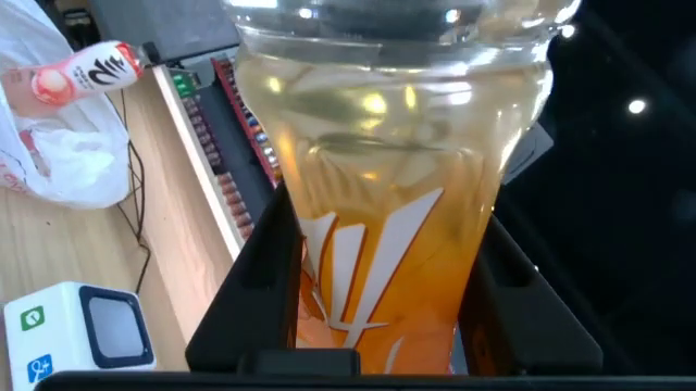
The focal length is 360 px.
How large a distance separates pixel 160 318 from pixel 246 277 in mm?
648

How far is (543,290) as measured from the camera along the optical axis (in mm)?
77

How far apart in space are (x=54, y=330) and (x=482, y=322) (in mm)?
373

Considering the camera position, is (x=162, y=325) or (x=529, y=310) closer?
(x=529, y=310)

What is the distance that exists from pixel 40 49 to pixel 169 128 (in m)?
0.317

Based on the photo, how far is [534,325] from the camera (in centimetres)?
6.9

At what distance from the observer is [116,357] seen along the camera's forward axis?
0.339 metres

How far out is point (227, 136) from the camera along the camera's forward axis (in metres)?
2.378

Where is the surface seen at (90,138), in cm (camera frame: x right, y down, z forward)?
(-35.3, -7.7, 49.1)

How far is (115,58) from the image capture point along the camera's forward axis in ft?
1.649

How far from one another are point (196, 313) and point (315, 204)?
0.714m

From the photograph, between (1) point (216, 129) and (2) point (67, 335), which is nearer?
(2) point (67, 335)

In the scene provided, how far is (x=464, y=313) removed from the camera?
0.090 meters

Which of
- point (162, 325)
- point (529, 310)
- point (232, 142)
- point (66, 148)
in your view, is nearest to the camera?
point (529, 310)

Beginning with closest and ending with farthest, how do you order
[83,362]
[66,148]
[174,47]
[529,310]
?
[529,310]
[83,362]
[66,148]
[174,47]

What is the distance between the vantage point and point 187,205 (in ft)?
2.544

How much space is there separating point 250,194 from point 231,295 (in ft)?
7.552

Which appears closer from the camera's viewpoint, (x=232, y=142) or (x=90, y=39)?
(x=90, y=39)

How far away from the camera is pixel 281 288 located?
0.258 feet

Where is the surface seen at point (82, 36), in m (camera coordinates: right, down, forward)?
(-0.656, -0.395, 0.884)

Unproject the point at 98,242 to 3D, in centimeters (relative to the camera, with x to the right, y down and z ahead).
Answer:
(-37.5, 7.4, 53.9)

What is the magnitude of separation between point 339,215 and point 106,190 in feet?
1.631

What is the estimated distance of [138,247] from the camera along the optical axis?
0.683 metres
